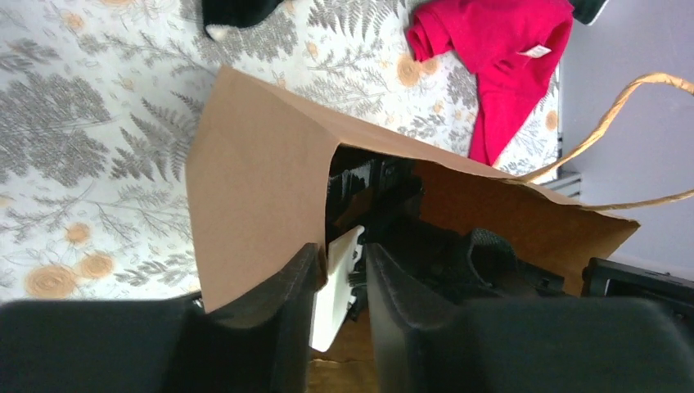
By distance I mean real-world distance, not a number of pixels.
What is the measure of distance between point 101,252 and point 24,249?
0.063 m

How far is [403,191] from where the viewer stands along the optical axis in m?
0.258

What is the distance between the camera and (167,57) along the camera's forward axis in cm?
37.0

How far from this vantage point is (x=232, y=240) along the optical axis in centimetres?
21.8

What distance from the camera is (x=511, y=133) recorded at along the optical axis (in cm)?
62.7

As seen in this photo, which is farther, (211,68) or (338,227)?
(211,68)

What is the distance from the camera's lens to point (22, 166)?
0.328m

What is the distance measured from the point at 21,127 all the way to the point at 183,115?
140 mm

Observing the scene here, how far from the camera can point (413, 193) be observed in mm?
257

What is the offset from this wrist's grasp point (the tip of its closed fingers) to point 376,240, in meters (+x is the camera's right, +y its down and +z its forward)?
(0.019, 0.007, 0.074)

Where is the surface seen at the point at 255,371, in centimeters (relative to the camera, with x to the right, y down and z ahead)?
(-1.5, 2.7, 5.6)

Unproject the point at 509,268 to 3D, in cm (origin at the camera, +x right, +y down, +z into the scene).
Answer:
(8.8, 3.8, 19.2)

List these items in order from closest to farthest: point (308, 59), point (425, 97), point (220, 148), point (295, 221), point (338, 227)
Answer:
point (295, 221) < point (338, 227) < point (220, 148) < point (308, 59) < point (425, 97)

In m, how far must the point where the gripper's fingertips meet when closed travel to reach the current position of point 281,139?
0.070

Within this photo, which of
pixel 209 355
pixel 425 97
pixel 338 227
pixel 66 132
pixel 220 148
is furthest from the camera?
pixel 425 97

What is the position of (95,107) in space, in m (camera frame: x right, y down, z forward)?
(-0.253, -0.093, 0.348)

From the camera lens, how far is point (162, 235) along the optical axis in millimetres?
395

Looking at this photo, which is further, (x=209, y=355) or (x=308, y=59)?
(x=308, y=59)

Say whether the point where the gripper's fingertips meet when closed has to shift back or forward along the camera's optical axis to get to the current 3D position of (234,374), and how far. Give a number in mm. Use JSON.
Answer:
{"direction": "back", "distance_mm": 99}

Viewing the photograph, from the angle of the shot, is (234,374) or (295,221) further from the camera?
(295,221)

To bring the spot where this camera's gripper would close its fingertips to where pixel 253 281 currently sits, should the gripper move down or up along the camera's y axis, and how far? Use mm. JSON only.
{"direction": "down", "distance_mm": 24}

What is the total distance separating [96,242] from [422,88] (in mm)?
468

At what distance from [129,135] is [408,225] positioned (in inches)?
12.31

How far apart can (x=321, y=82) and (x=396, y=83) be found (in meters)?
0.120

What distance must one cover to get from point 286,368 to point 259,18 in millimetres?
395

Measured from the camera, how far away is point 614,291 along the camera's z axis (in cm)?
17.5

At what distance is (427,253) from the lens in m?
0.213
